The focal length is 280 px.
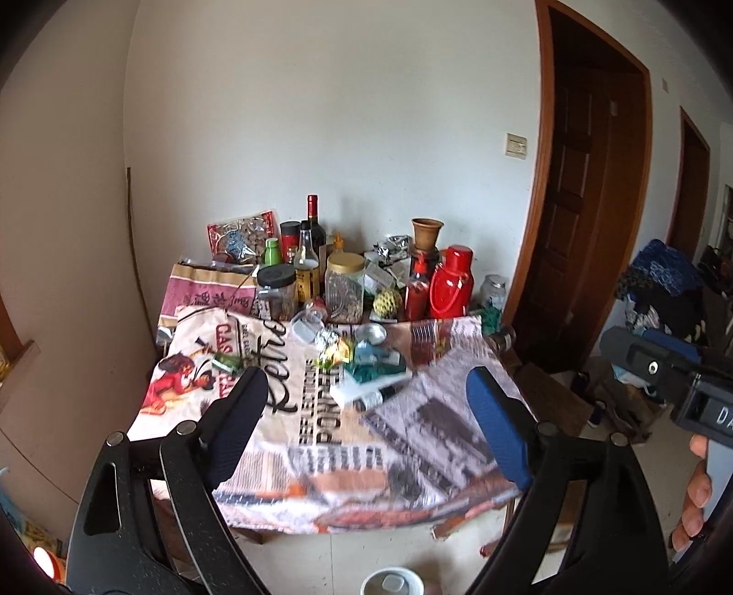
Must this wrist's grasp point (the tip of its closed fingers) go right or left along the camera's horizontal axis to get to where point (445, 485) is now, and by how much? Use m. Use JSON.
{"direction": "right", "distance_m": 0.114}

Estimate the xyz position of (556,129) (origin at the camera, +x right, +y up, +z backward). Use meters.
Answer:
(1.233, 1.073, -1.276)

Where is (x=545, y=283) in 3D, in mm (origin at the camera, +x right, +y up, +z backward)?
(1257, 75, -1690)

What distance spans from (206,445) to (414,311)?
67.3 cm

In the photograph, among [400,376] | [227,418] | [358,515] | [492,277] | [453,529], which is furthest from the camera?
[492,277]

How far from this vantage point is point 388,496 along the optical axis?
31.7cm

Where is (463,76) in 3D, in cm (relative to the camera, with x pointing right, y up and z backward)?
(31.1, 70.0, -65.9)

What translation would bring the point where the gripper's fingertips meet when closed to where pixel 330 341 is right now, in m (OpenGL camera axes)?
(-0.073, -0.060, -0.438)

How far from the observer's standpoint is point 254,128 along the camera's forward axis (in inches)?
27.80

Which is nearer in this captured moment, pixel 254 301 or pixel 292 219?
pixel 254 301

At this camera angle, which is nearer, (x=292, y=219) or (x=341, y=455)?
(x=341, y=455)

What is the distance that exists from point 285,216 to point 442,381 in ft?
2.221

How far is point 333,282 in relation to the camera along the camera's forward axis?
65.0 centimetres

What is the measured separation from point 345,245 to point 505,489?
2.692ft

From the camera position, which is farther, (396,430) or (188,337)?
(188,337)

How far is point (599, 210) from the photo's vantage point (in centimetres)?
116.8

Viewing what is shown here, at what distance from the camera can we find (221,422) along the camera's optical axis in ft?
0.244

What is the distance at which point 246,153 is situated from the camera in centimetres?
74.1

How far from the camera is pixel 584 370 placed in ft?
4.616

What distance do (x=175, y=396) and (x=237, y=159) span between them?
2.291ft

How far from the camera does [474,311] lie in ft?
3.233

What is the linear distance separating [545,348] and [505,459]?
2116 mm

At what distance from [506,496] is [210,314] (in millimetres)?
718

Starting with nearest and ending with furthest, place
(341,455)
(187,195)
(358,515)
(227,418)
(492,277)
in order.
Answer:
(227,418) → (358,515) → (341,455) → (187,195) → (492,277)

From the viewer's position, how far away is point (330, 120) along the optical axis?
72.5 centimetres

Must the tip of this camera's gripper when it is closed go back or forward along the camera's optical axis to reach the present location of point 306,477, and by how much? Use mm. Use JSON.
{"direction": "forward", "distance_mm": 209}

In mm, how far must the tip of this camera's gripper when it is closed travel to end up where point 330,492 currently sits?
312
